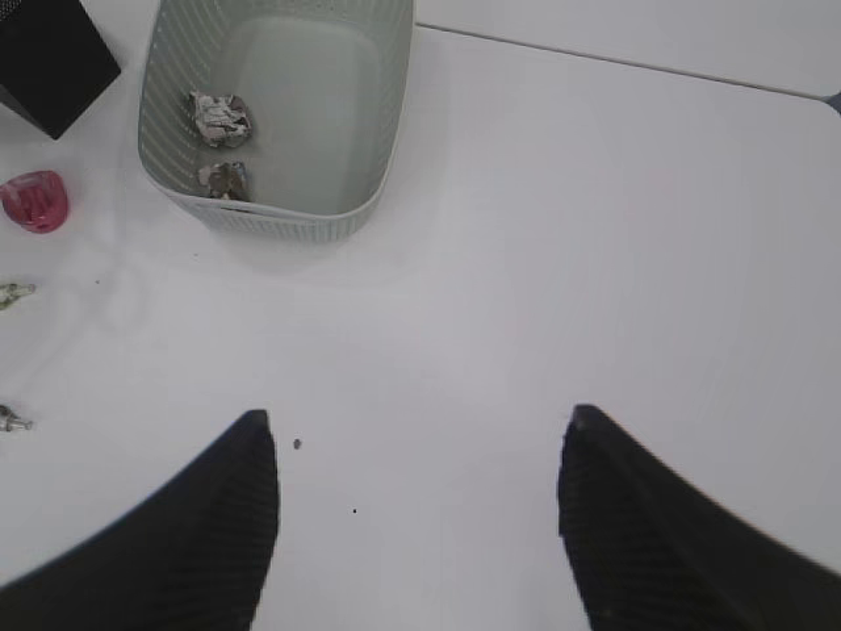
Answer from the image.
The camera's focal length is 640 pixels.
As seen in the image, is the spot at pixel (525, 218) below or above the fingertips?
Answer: above
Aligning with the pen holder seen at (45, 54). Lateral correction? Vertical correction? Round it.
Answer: left by 23 cm, up by 4 cm
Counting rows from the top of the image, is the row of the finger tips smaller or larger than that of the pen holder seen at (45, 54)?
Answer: larger
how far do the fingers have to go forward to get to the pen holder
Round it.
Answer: around 34 cm
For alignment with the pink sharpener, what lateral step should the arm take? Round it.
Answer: left by 25 cm
